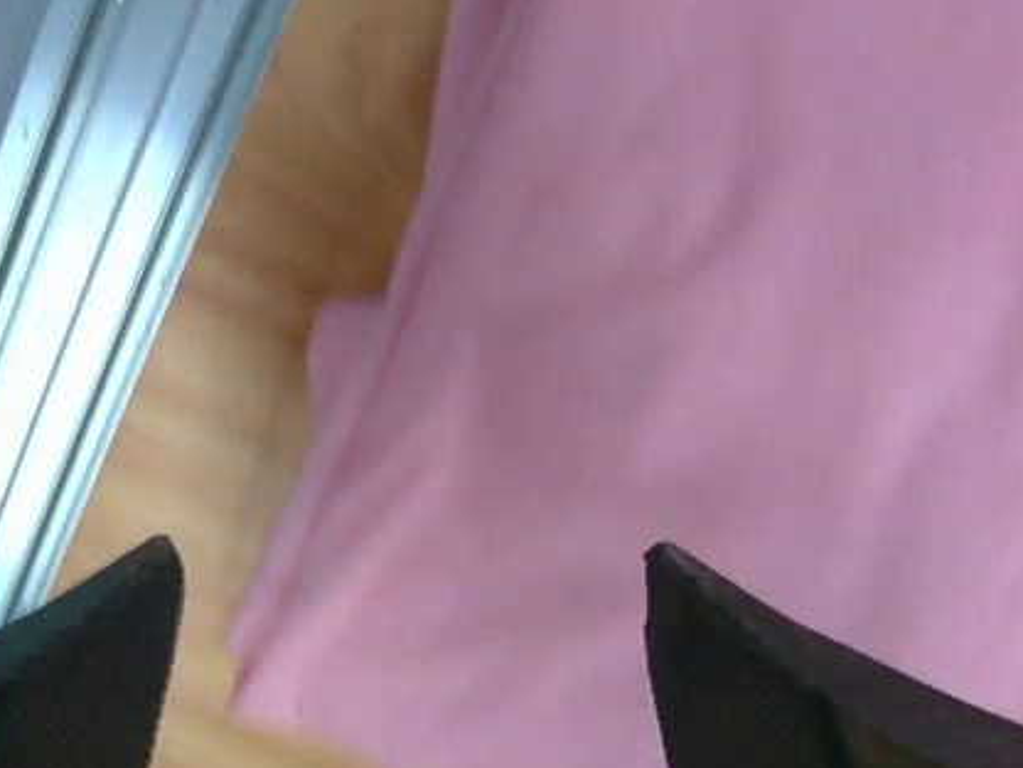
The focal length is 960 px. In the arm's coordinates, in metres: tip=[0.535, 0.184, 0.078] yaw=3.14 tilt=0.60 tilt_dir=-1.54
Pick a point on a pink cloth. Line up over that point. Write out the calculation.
Pink cloth: pixel (790, 274)
Spot straight below the gripper: (418, 457)
Error right in the picture ≈ 0.075 m
Error up in the picture ≈ 0.040 m
Picture right, in the arm's axes = (cos(yaw), sin(yaw)) = (cos(3.14), sin(3.14)) = (-1.000, 0.002)
Picture up, in the arm's axes = (-sin(yaw), cos(yaw)) = (-0.002, -1.000)
Move = error right × picture right + error up × picture up = 0.075 × (-1.000, 0.002) + 0.040 × (-0.002, -1.000) = (-0.075, -0.040) m
Target = tip + move = (0.535, 0.184) + (-0.075, -0.040) = (0.460, 0.144) m
Length of the move = √((-0.075)² + (-0.040)²) = 0.085 m
Lined up before moving (within 0.02 m)? 0.085 ≥ 0.02, so no
